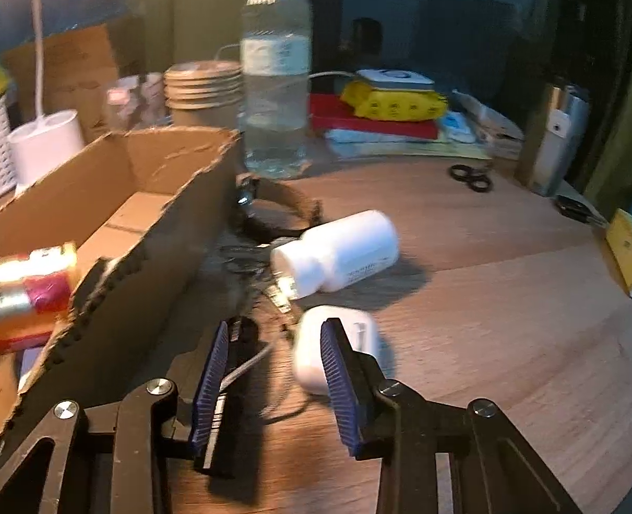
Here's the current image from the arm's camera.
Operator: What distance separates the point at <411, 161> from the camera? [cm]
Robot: 37.9
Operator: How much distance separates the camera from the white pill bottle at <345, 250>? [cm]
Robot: 18.9
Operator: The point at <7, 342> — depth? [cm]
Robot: 9.9
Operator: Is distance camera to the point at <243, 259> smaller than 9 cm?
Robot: nope
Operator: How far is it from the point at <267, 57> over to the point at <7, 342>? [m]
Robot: 0.273
